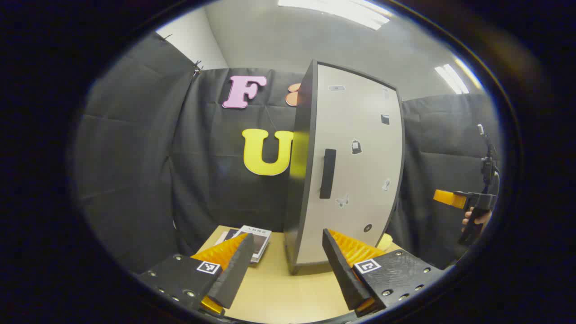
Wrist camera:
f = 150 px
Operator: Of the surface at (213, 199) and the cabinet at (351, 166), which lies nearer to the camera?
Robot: the cabinet at (351, 166)
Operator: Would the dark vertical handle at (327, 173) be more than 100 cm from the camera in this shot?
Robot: no
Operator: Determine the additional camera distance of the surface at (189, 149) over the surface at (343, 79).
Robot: about 38.9 cm
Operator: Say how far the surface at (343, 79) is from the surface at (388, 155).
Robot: about 36.3 cm
